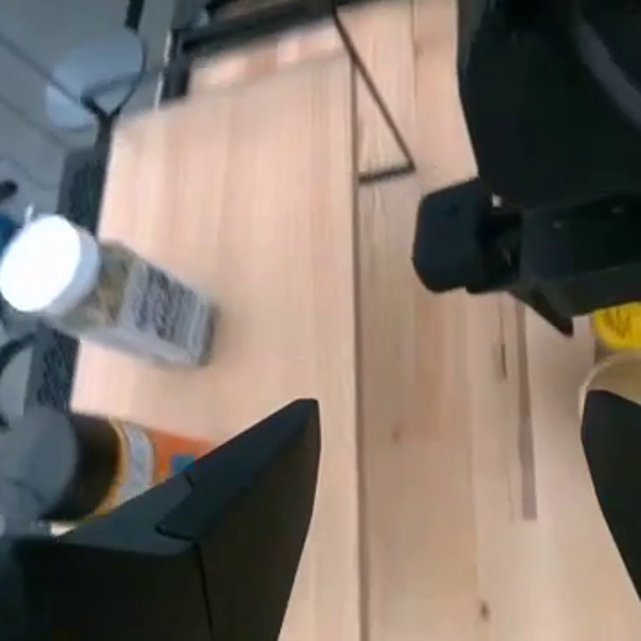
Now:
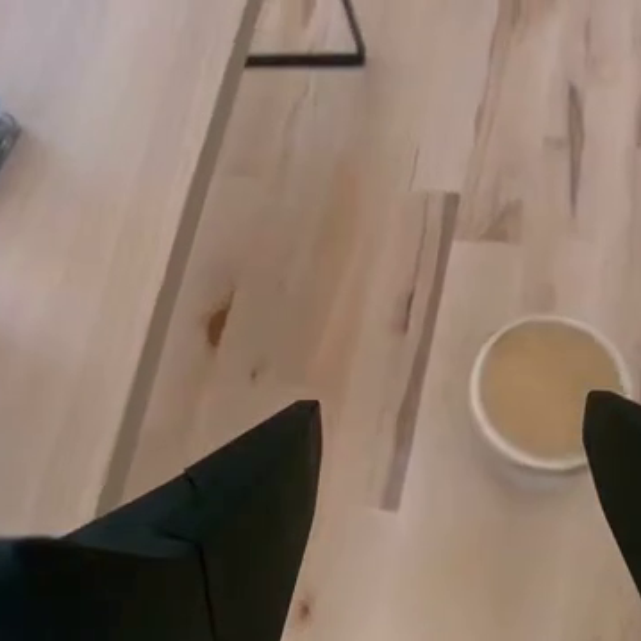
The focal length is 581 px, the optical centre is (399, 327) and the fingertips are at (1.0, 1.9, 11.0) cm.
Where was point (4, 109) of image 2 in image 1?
[211, 299]
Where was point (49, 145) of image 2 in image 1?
[240, 315]
